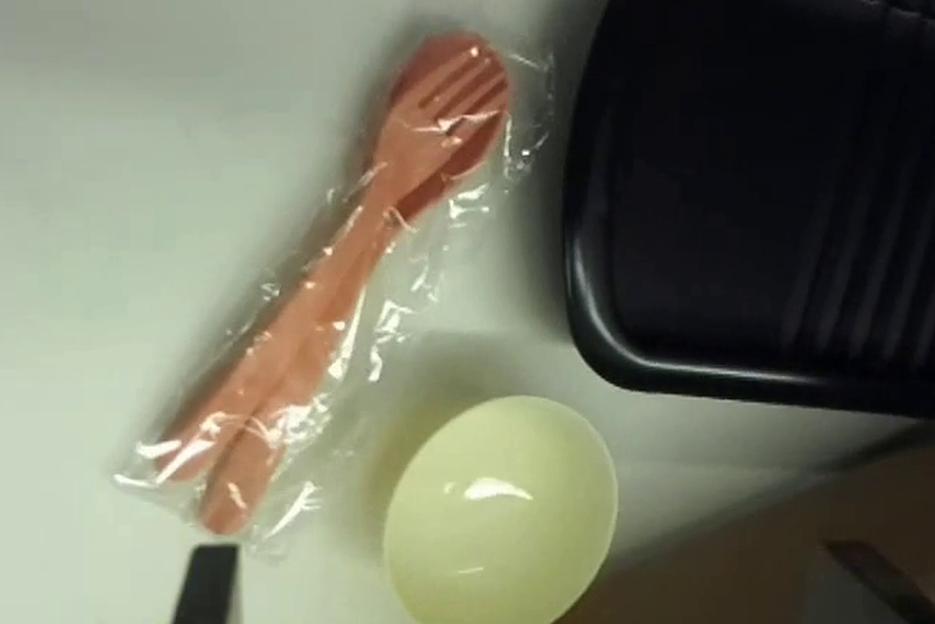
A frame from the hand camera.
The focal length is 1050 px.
- Is the white bowl at (x=499, y=524)'s width bigger than 6.8 inches?
- No.
- In this picture, how far from the camera is the white bowl at (x=499, y=524)? I need it in inches.
- Approximately 14.5 inches.
- What distance is the black tray at (x=829, y=188) from the camera at? I need it in inches.
- Approximately 14.7 inches.
